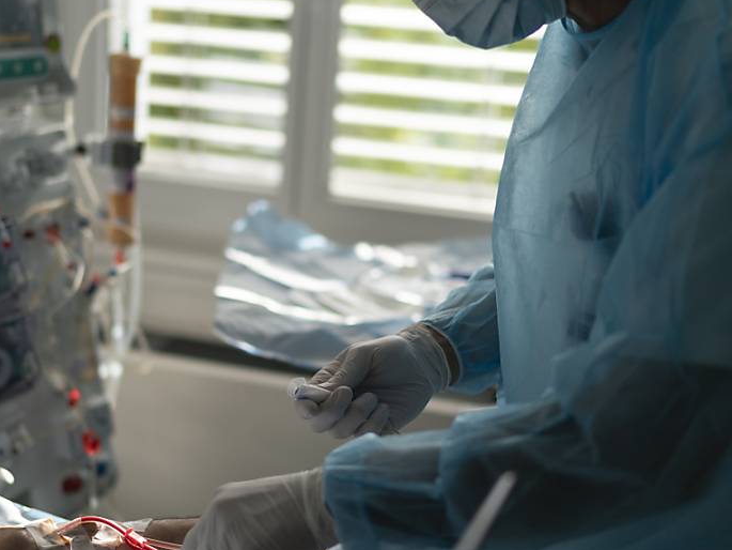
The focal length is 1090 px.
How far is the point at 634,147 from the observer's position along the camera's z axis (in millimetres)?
899

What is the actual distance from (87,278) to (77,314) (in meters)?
0.07

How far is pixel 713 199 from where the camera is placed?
0.78m

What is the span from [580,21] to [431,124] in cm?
143

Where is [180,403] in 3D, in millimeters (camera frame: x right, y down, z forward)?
(-393, 272, 2281)

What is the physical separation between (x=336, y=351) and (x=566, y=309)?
0.88 m

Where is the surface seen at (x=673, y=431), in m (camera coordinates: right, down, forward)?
(0.22, 0.11, 0.79)

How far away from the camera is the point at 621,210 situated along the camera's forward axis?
91 cm

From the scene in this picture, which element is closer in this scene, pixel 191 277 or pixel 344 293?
pixel 344 293

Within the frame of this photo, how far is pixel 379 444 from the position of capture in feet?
2.77

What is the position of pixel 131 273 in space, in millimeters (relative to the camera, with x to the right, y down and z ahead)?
(-479, -3, 2203)

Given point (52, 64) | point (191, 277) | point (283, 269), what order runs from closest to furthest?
1. point (52, 64)
2. point (283, 269)
3. point (191, 277)

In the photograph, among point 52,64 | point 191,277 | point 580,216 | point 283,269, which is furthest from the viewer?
point 191,277

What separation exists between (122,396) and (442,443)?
5.28 feet

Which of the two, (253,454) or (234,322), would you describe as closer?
(234,322)

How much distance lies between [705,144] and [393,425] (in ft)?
1.68

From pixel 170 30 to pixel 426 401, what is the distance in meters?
1.55

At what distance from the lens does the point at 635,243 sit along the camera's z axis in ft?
2.68

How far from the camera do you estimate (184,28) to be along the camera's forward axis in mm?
2482

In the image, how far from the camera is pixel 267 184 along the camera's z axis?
2566 millimetres

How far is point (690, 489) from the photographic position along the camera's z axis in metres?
0.82

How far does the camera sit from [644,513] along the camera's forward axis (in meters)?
0.82

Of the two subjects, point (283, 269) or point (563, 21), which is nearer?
point (563, 21)
